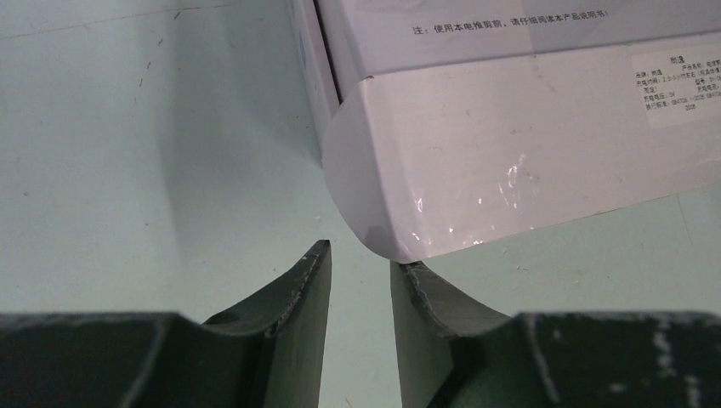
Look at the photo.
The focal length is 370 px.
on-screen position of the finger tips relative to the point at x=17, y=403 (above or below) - Above.
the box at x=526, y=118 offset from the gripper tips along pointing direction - 1.8 centimetres.
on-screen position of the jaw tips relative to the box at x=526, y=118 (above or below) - Below.
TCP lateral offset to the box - Right 5.6 centimetres.
